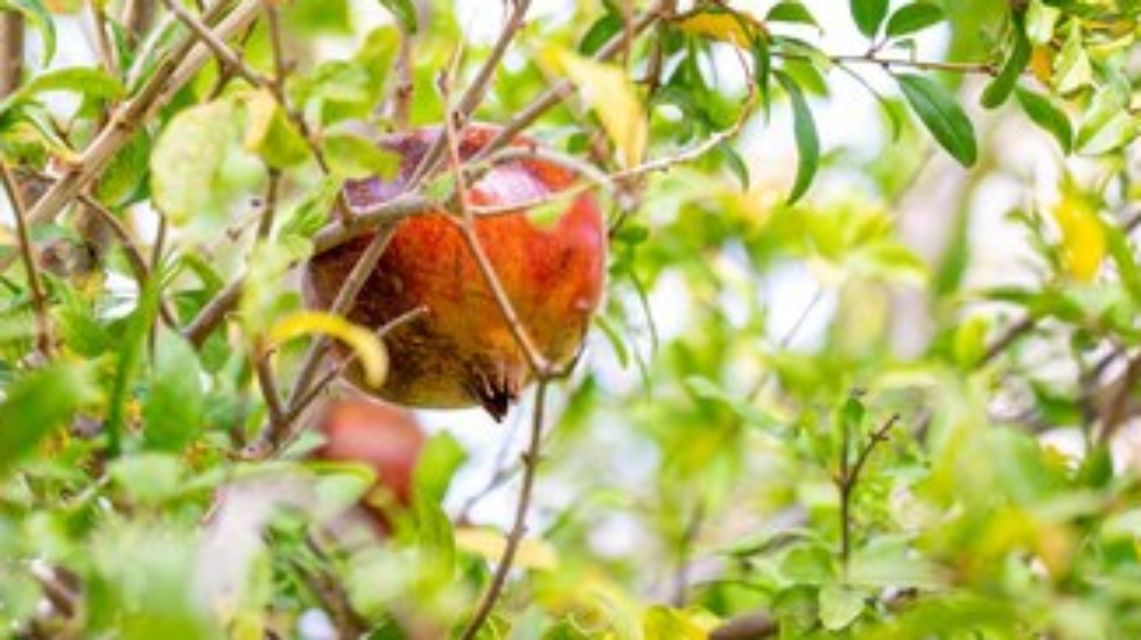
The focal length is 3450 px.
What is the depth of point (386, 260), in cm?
105.0
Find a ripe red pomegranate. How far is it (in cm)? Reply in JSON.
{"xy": [456, 281], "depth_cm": 103.9}
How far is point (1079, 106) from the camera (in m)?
1.080
